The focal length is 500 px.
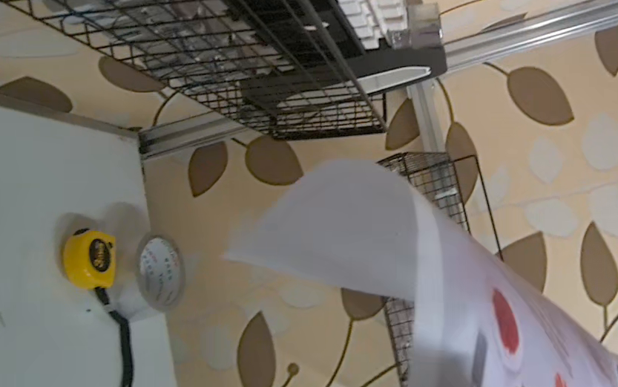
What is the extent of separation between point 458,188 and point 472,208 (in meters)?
0.04

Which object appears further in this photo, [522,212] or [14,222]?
[522,212]

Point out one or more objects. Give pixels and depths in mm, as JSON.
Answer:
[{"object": "paper", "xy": [449, 296], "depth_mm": 90}, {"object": "yellow tape measure", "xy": [89, 258], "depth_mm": 645}, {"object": "tape roll", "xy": [161, 270], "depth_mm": 719}]

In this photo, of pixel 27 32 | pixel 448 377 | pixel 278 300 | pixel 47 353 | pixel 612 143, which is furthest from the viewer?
pixel 278 300

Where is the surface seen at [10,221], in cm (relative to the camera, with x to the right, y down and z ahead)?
(-27.1, 2.2, 60.3)

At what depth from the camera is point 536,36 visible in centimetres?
67.1

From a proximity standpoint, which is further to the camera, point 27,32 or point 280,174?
point 280,174

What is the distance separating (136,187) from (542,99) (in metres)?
0.59

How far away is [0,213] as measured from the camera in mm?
598

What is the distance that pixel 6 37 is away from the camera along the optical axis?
0.55m

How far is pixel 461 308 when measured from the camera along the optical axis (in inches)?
3.66

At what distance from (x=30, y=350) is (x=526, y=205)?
22.94 inches

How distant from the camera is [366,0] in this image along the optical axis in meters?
0.23

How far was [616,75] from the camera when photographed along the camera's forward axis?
647mm

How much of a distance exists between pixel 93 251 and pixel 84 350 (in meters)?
0.10

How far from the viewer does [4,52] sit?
0.57 meters

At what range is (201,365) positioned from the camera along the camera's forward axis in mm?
833

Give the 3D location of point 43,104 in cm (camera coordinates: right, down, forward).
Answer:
(-28.6, -10.1, 69.2)
